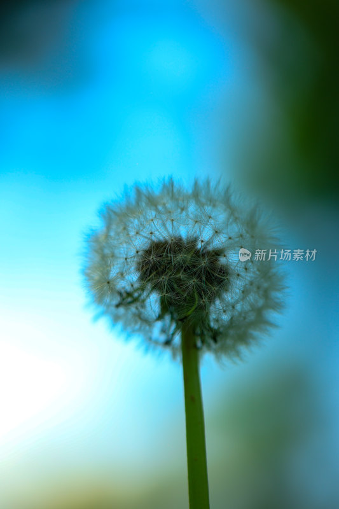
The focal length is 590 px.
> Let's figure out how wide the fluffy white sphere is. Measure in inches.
The fluffy white sphere: about 1.7 inches.
